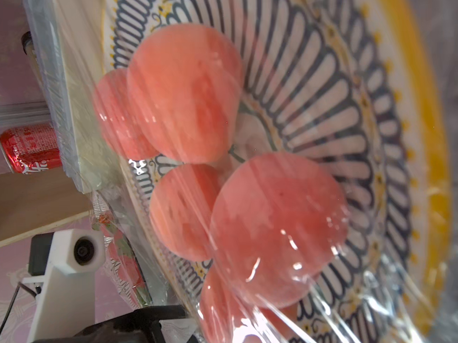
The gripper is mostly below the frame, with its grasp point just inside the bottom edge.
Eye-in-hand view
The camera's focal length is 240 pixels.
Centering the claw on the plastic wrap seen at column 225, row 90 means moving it 0.002 m to the left and 0.084 m up.
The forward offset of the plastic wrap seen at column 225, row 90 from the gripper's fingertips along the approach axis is 0.034 m.
